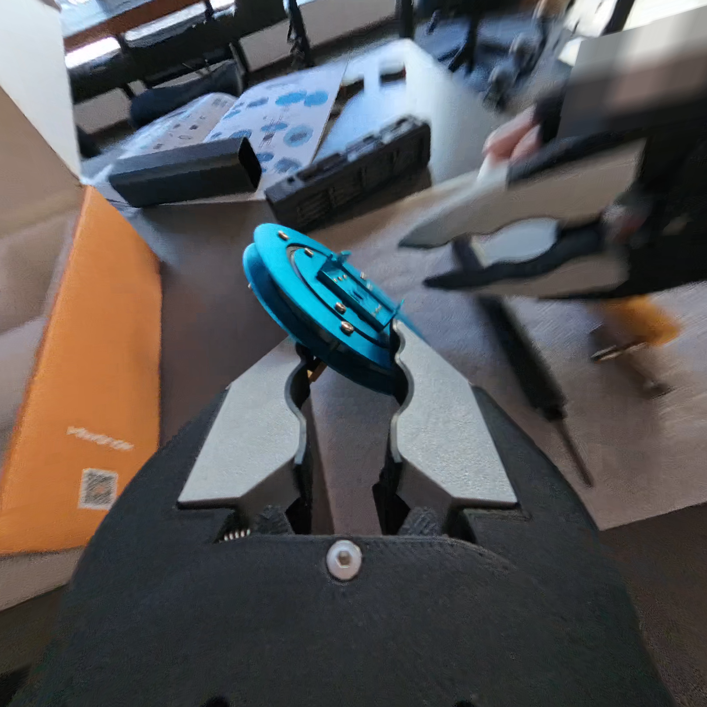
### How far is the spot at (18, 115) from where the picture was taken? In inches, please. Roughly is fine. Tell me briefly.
Looks like 9 inches.

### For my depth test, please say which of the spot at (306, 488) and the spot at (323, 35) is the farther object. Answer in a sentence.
That's the spot at (323, 35).

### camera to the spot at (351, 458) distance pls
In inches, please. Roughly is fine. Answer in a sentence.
I'd estimate 7 inches.

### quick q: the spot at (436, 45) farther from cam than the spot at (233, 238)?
Yes.

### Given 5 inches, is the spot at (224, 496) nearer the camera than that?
Yes.

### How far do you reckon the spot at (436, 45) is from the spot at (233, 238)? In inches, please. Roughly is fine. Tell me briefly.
roughly 111 inches

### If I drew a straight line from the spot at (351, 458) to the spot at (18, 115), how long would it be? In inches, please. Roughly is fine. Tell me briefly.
roughly 14 inches

